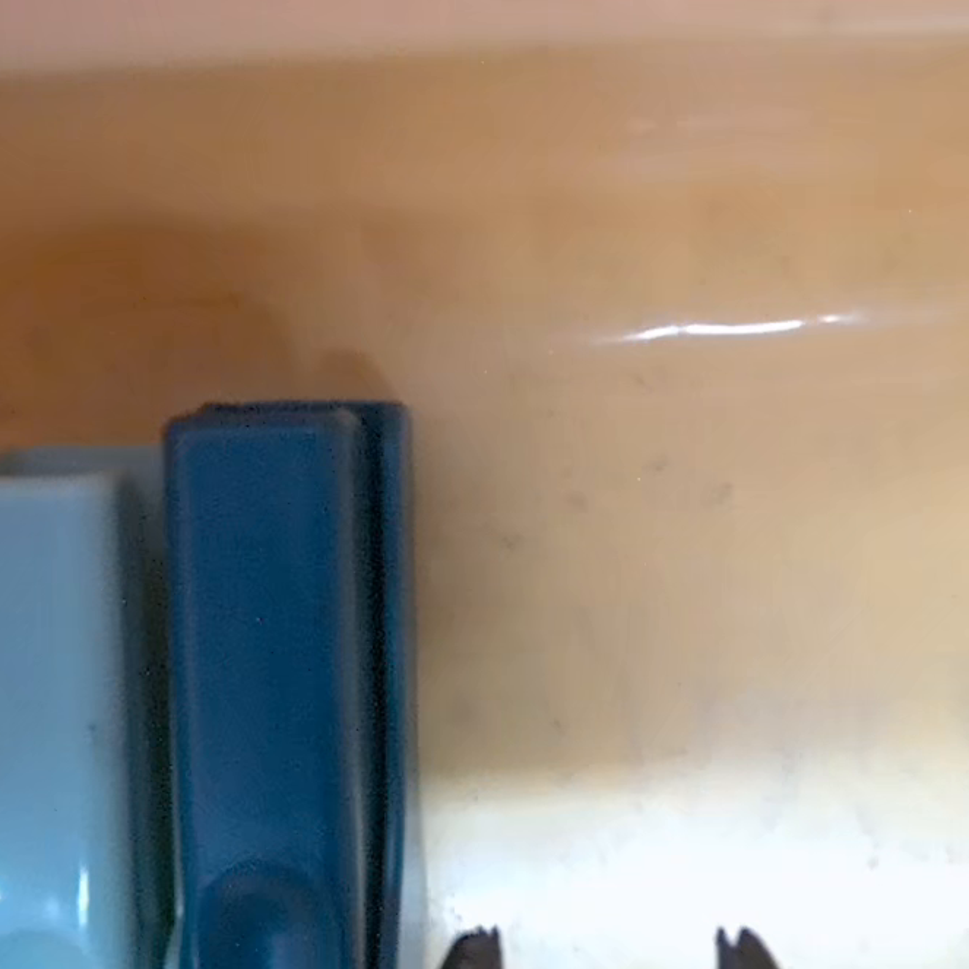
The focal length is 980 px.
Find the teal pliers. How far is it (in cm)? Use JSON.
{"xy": [272, 718], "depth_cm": 10.9}
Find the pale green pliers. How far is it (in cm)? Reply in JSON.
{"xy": [19, 762], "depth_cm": 10.3}
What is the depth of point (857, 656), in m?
0.147
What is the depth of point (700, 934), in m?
0.148
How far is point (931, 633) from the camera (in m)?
0.148
